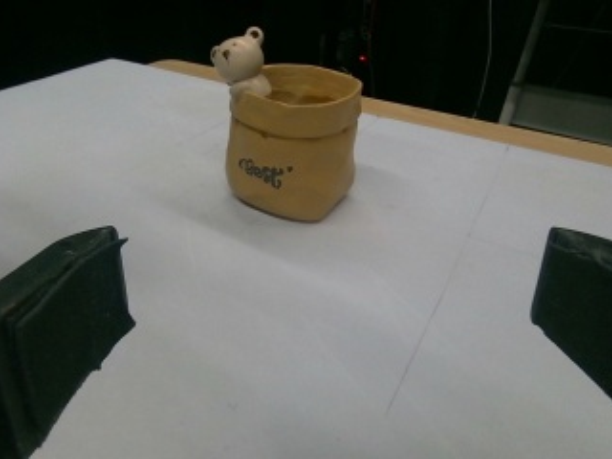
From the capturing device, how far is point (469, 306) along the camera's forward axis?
209 millimetres

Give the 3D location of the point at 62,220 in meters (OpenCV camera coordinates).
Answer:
(-0.155, -0.005, 0.258)

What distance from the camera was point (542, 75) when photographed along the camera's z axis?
1.484 m

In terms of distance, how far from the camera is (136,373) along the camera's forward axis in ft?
0.568

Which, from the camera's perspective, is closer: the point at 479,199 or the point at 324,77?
the point at 324,77

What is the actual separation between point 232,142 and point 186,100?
214 mm

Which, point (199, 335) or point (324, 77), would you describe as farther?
point (324, 77)

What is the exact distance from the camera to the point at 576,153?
1.288ft

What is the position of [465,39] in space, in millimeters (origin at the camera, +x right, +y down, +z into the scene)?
(584, -698, 1533)

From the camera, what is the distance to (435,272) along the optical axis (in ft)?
0.752

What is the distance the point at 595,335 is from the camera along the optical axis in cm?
7.7

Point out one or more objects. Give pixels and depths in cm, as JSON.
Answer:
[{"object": "cup", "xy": [295, 144], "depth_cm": 22.8}]

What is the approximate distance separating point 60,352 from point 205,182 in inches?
9.56

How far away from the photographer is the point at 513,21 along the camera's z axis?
141.1 cm

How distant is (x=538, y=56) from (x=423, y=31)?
420 millimetres

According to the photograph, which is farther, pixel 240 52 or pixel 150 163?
pixel 150 163

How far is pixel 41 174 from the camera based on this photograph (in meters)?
0.303

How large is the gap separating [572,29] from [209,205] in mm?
1592
